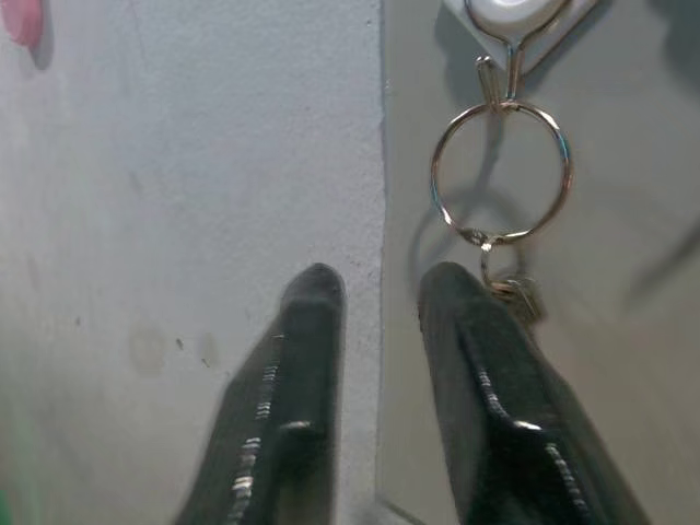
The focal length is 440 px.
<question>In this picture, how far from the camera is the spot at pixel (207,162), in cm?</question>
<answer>approx. 26.3 cm</answer>
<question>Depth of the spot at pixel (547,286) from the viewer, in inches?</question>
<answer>approx. 5.2 in</answer>
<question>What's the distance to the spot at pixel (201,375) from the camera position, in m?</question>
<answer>approx. 0.311 m</answer>
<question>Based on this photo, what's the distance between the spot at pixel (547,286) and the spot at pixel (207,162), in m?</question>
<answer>approx. 0.204 m</answer>
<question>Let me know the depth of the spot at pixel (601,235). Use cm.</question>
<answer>approx. 12.0 cm</answer>
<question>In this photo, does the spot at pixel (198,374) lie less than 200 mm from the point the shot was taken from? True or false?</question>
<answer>false</answer>
